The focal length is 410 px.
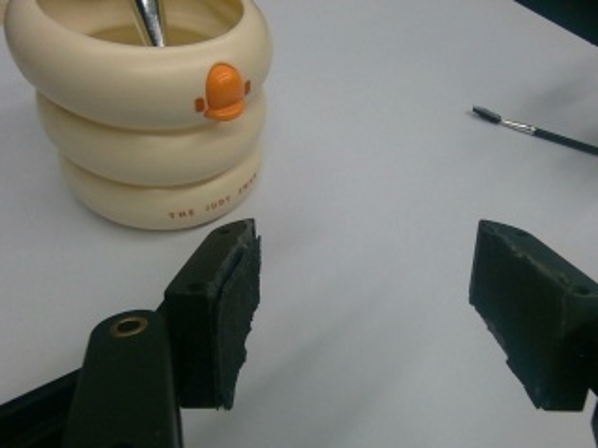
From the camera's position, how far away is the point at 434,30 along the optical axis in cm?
42.2

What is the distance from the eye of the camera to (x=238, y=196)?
8.62 inches

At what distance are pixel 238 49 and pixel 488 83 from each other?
302 mm

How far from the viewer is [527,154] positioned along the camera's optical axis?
12.36 inches

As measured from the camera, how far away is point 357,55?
0.366m

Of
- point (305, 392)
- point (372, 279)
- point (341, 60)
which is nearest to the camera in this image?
point (305, 392)

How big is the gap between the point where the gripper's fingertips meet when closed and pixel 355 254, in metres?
0.119

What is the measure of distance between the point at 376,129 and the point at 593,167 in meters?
0.188

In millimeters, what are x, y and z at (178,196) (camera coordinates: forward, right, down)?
(195, -56, -13)

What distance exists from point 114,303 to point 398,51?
33.1cm

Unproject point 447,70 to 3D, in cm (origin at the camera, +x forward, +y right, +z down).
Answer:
(37.7, 14.2, -14.8)

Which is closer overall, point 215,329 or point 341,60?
point 215,329

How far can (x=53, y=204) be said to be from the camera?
0.731ft

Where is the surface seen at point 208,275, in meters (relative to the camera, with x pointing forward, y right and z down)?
(0.076, -0.016, 0.009)

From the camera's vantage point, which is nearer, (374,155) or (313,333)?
(313,333)

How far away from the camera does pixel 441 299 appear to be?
8.63 inches

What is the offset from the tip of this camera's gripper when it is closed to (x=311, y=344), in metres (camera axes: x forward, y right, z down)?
(0.082, -0.013, 0.050)

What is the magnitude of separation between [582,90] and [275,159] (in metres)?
0.345

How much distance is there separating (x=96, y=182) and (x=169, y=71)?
7.3cm

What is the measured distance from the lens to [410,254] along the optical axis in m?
0.235

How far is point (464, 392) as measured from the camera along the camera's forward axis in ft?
0.621

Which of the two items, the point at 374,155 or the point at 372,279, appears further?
the point at 374,155

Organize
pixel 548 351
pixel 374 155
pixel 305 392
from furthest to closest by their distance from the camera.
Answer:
pixel 374 155 → pixel 305 392 → pixel 548 351

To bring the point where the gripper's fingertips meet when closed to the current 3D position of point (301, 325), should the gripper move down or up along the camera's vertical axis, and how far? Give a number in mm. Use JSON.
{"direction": "down", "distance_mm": 42}

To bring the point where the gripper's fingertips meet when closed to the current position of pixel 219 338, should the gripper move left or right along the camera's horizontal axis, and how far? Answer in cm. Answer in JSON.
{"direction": "left", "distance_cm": 3.2}

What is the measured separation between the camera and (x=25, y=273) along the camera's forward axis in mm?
197

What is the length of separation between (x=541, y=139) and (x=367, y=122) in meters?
0.157
